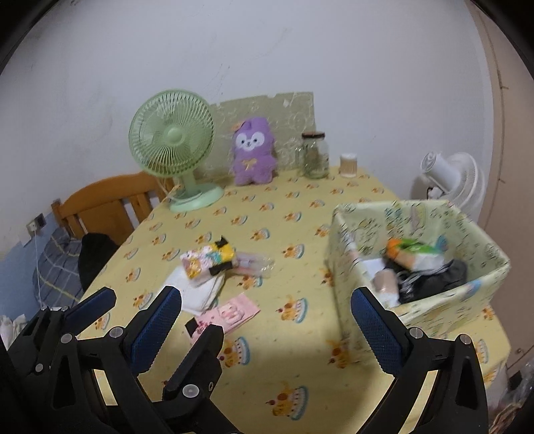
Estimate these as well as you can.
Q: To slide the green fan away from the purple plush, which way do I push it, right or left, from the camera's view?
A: left
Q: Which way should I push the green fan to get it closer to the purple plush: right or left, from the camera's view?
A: right
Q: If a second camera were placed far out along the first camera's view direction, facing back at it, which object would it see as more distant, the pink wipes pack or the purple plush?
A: the pink wipes pack
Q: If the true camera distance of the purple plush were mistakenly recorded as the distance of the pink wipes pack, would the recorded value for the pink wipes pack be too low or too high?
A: too high
